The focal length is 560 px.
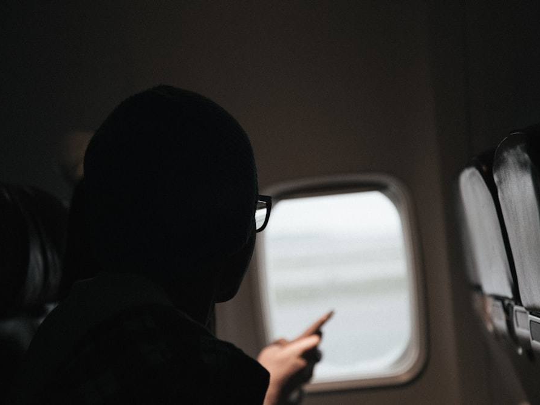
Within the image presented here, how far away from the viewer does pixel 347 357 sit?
2.69m

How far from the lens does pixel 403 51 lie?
2.43 m

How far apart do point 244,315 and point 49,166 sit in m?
1.13

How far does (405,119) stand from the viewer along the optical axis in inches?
97.0

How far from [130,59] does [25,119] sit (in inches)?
22.1

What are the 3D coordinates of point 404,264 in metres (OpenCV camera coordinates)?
(0.62, 0.29, 2.60)

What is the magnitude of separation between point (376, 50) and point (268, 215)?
5.39 ft

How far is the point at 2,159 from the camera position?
2.54 metres

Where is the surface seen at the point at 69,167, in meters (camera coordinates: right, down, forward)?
(-0.90, -0.16, 2.48)

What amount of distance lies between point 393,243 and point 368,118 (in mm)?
585

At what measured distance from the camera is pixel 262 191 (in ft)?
8.33

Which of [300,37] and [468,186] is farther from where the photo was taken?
[300,37]

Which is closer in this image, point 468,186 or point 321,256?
point 468,186

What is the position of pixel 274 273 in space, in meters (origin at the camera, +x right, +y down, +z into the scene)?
(0.02, 0.34, 2.66)

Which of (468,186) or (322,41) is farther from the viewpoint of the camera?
(322,41)

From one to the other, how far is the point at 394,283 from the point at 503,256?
118cm

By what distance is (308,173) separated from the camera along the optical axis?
8.25 feet

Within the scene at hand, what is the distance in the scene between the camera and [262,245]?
2.57 m

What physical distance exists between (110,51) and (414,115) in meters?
1.38

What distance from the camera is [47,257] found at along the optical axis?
4.46 feet

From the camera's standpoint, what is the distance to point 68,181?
2484mm
